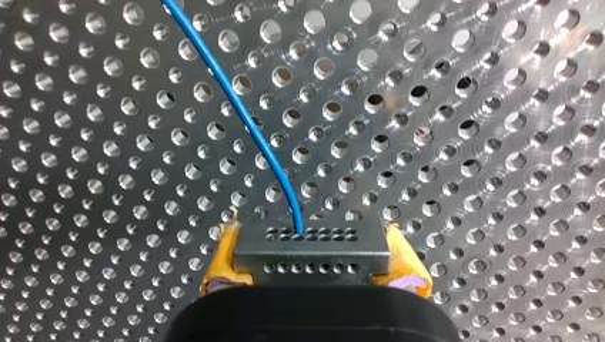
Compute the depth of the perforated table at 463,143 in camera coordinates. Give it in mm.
205mm
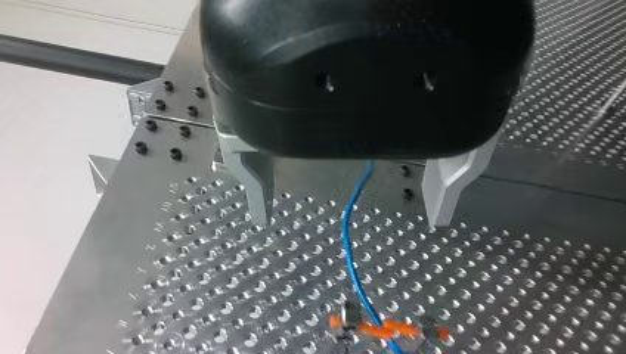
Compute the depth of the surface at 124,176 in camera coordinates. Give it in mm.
370mm
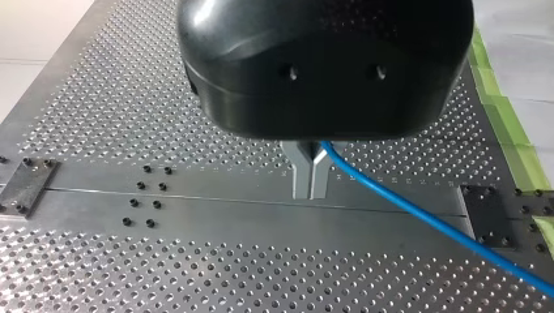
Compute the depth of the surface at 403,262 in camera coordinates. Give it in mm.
488mm
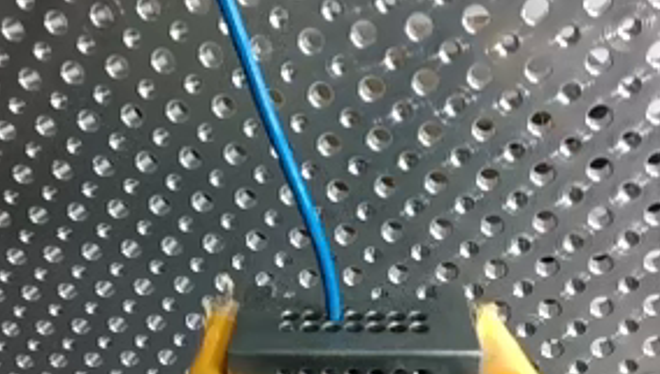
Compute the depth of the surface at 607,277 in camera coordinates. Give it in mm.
277mm
